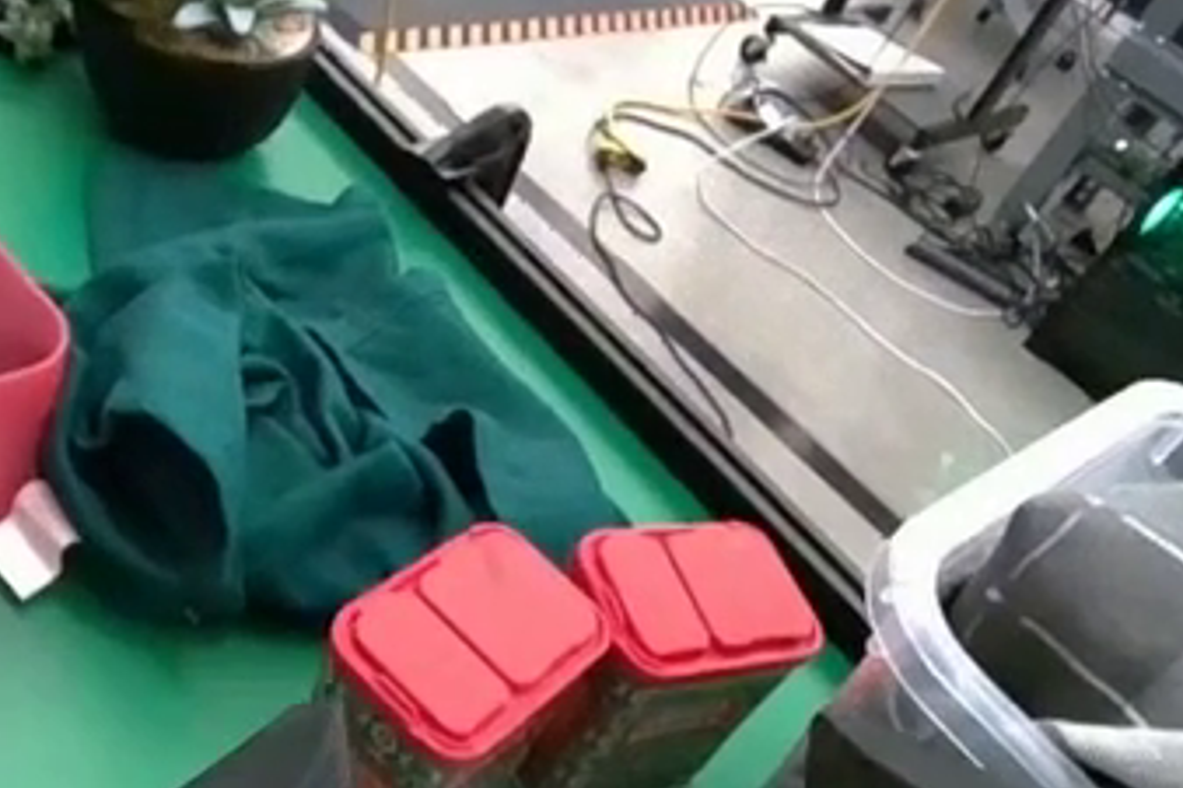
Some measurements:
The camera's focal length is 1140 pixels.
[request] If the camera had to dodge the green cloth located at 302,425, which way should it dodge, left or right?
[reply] Right.
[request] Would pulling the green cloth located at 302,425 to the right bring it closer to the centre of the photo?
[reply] Yes.
